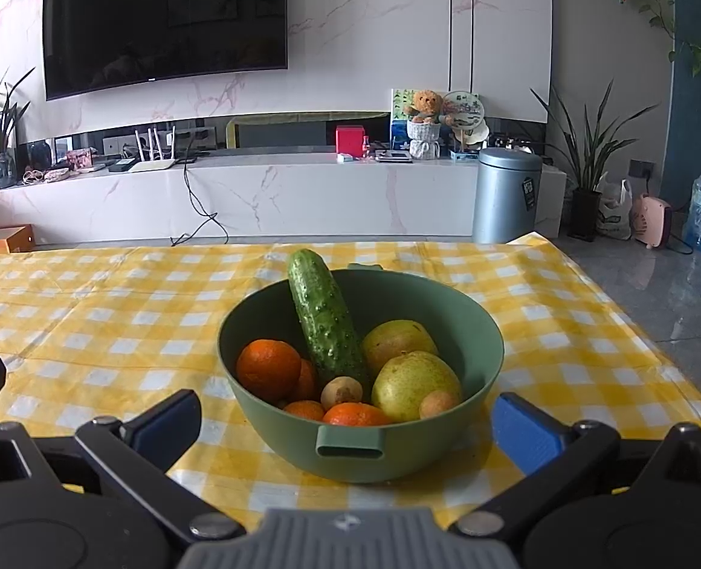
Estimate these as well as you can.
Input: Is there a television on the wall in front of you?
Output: Yes, there is a television on the wall.
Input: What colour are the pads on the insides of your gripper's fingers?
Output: Dark blue
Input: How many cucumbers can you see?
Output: You can see one cucumber.
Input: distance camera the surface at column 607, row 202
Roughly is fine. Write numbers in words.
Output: One hundred eighty-four centimetres.
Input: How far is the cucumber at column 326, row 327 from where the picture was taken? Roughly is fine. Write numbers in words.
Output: Thirty-three centimetres.
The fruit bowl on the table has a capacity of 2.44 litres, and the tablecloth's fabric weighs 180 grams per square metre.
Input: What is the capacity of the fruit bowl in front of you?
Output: The fruit bowl has a capacity of 2.44 litres.
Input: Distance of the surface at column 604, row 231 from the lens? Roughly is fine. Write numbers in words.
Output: One hundred eighty-nine centimetres.
